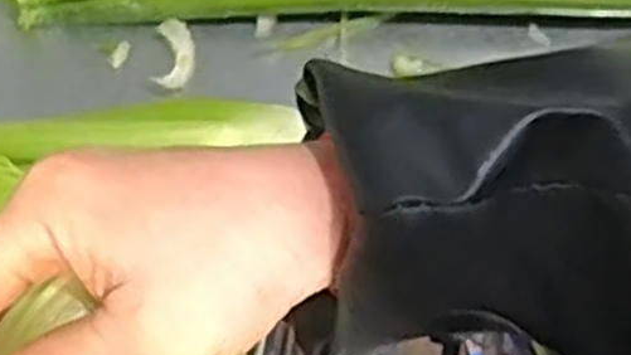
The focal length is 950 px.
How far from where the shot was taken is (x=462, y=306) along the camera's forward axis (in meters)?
0.251

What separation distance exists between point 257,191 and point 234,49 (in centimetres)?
31.6

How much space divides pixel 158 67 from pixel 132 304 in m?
0.325

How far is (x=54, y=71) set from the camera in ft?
1.799

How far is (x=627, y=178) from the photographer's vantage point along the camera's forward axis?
0.822ft

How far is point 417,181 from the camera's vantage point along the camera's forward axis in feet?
0.778

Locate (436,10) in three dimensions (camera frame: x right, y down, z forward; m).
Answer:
(0.070, -0.097, 0.545)

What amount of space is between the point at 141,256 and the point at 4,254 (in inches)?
1.54

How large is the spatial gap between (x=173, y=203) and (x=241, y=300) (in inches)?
1.20

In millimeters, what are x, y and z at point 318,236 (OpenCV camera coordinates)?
(1, 15, 251)

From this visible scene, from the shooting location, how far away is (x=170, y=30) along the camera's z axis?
0.544 meters

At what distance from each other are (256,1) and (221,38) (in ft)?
0.107

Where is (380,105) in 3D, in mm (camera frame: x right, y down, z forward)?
(17, -19, 251)

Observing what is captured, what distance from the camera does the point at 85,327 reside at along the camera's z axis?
9.52 inches

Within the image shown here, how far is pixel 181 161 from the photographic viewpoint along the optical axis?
0.253 metres

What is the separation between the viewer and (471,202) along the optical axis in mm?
239

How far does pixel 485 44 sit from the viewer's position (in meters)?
0.551

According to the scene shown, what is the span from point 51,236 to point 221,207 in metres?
0.046
